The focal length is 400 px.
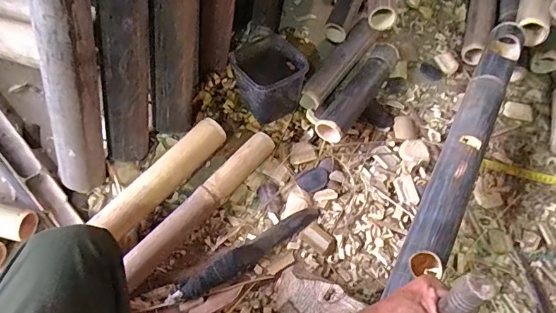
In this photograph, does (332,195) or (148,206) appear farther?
(332,195)

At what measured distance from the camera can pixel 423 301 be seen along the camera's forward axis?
0.380 metres

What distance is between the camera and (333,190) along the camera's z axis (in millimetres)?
726

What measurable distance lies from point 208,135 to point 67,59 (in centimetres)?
24.3

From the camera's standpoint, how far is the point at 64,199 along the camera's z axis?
2.212ft

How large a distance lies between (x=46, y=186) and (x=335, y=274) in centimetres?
50.3

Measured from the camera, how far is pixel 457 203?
0.611 metres

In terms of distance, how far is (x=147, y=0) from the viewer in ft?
1.896

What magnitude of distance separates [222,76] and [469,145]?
48.4cm

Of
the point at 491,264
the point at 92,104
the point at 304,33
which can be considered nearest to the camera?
the point at 92,104

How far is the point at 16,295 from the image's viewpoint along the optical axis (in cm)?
40.1

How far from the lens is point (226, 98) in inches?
32.28

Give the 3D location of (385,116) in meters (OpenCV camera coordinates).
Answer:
(0.216, -0.081, 0.808)

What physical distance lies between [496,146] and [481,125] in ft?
0.540

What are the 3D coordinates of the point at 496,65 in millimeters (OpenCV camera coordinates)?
(397, -165, 730)

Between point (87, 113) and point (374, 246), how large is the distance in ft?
1.661

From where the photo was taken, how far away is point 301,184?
724 millimetres

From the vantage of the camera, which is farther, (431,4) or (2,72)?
(431,4)

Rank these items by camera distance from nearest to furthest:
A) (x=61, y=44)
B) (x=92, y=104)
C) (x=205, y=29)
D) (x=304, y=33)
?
1. (x=61, y=44)
2. (x=92, y=104)
3. (x=205, y=29)
4. (x=304, y=33)

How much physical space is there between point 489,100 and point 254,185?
431 mm

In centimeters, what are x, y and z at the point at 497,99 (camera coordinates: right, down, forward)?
(37.9, -9.9, 69.1)

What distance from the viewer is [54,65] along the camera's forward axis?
54.1 centimetres

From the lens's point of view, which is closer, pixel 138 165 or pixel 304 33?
pixel 138 165
